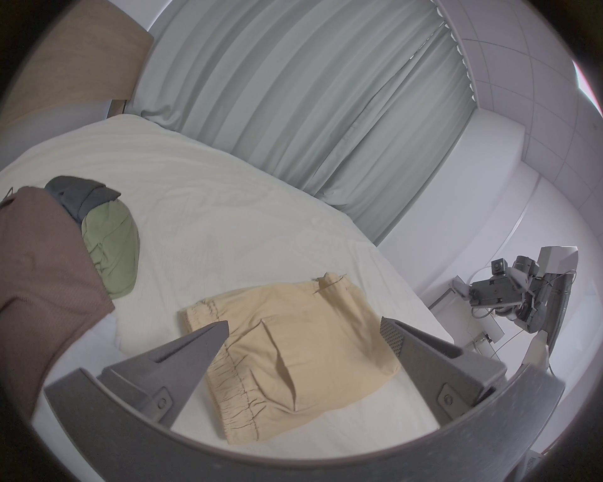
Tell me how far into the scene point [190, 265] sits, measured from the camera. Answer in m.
Looks like 0.229 m.
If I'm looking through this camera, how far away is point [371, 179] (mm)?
About 1405 mm from the camera.
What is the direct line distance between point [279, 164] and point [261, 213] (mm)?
744 mm
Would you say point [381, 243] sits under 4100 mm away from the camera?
Yes.
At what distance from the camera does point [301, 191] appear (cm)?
Somewhere near 124.9 cm.
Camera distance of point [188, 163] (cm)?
Approximately 48.5 cm.
